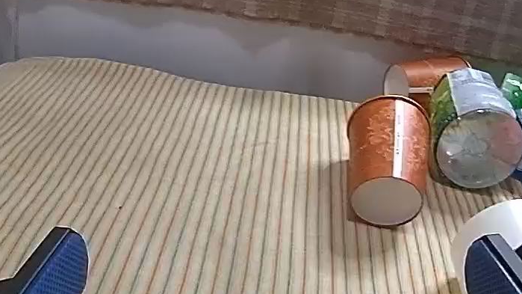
Prompt: When the orange patterned cup at x=388, y=129 is moved to the plain white cup at x=521, y=221, is the motion up or down in the image?
Response: down

Prompt: Would the gripper, opening to 120 millimetres, be wide enough for the orange patterned cup at x=388, y=129? Yes or no?
Response: yes

Prompt: On the image's horizontal axis, does the orange patterned cup at x=388, y=129 fall left or right of the plain white cup at x=521, y=221?
Response: left

